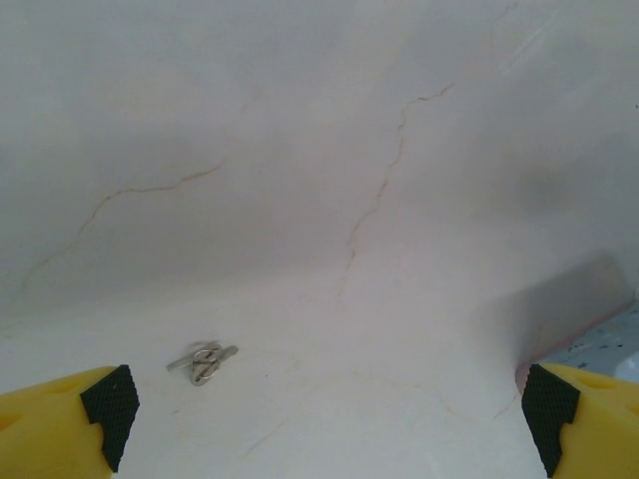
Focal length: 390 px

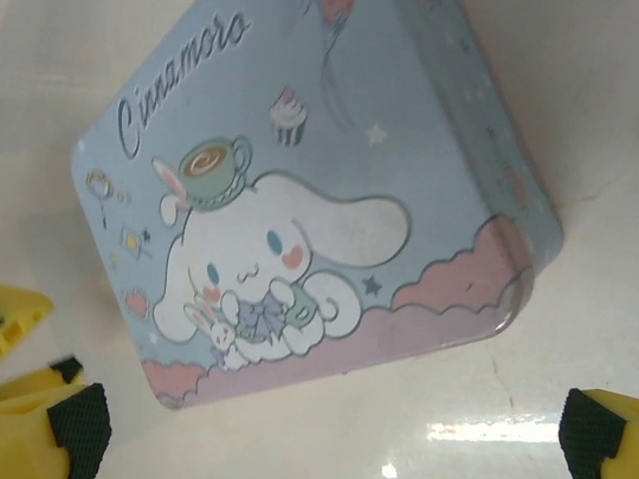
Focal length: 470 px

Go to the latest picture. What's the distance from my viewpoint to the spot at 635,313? Roughly 15.7 cm.
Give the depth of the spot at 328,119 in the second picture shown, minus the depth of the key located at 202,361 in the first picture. -9.3 cm.
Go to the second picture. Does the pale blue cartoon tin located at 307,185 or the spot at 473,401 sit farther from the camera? The spot at 473,401.
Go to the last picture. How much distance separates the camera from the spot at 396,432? Roughly 22.6 cm.
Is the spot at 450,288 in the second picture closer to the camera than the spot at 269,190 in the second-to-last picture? Yep.
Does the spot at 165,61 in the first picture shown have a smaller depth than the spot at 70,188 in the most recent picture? Yep.
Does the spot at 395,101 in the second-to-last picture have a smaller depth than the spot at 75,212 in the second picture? Yep.
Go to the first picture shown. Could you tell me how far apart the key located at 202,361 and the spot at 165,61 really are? Roughly 20.4 cm.
